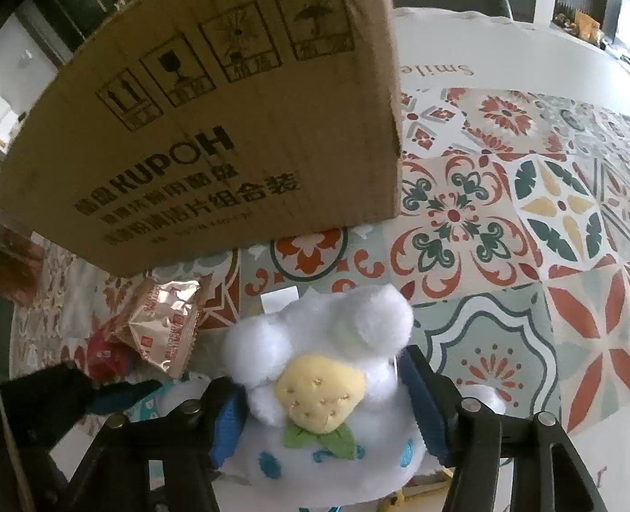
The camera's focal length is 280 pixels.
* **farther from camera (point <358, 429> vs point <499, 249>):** point <499, 249>
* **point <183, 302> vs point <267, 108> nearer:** point <267, 108>
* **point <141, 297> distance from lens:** 0.140 m
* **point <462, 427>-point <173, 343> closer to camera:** point <462, 427>
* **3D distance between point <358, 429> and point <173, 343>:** 0.112 m
